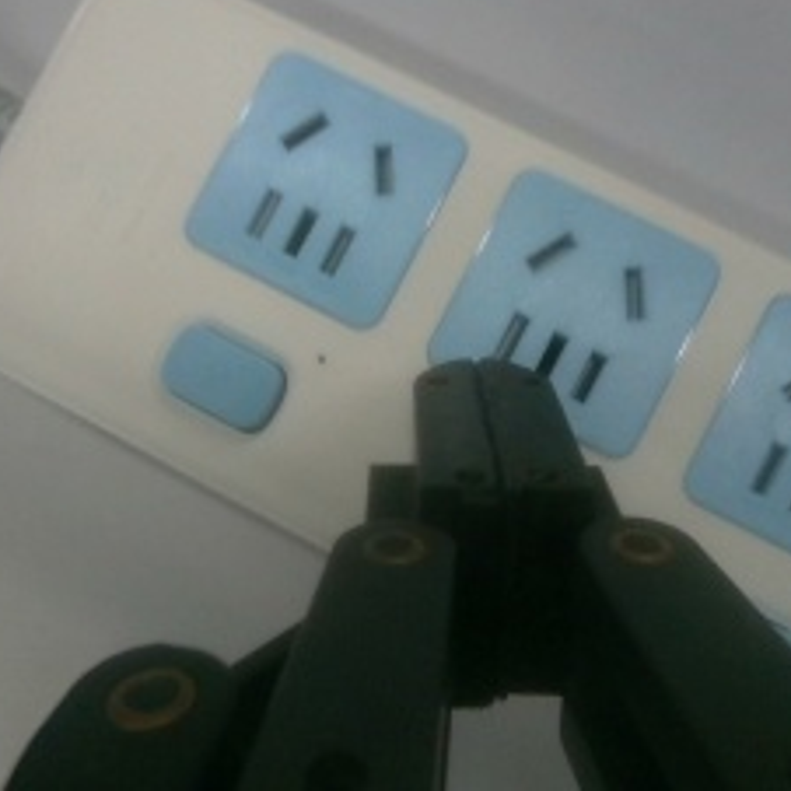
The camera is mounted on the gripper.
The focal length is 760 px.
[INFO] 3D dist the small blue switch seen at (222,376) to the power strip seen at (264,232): 23 mm.
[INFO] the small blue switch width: 12 mm.
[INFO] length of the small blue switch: 18 mm.
